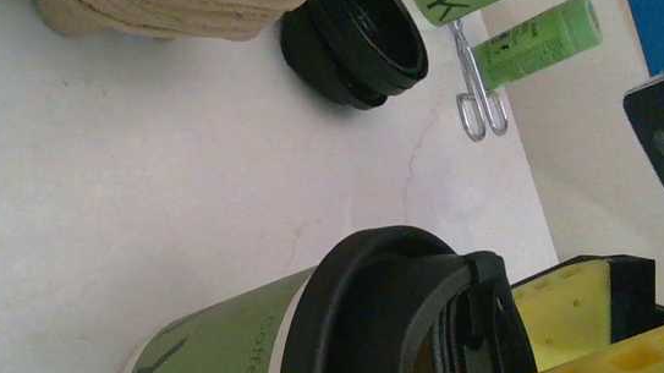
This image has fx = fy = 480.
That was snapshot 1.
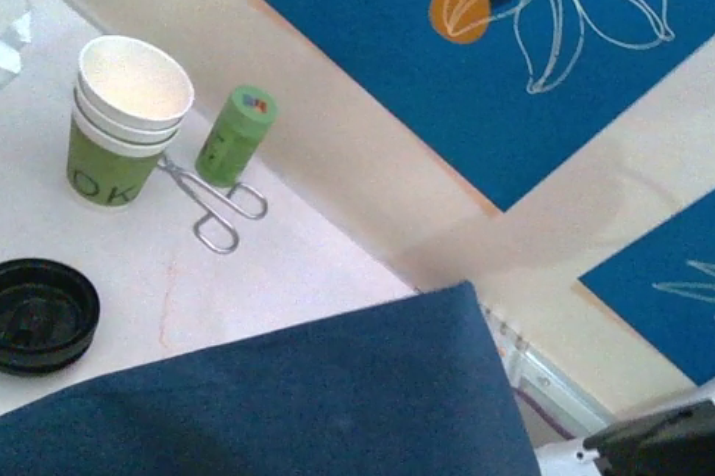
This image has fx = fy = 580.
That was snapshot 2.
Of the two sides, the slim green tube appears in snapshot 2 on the left.
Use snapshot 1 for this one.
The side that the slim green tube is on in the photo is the right.
